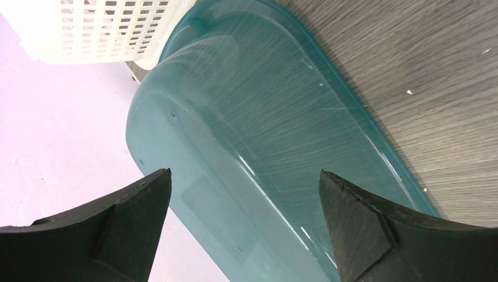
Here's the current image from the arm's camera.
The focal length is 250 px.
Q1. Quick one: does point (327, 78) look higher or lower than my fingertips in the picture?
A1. higher

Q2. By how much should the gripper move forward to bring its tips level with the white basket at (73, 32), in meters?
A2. 0.115 meters

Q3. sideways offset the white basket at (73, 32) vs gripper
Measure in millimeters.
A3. 138 millimeters to the left

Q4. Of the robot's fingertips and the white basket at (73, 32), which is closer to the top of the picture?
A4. the white basket at (73, 32)

